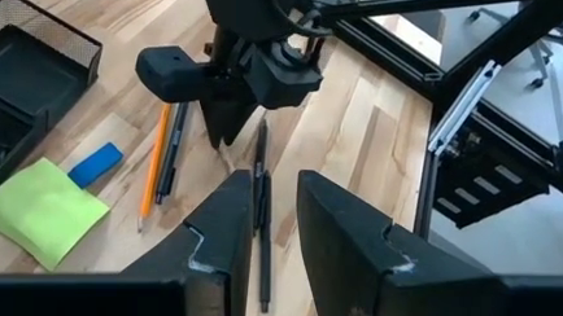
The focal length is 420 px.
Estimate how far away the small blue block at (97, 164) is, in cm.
38.1
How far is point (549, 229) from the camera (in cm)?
202.4
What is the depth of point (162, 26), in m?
0.53
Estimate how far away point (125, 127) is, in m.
0.42
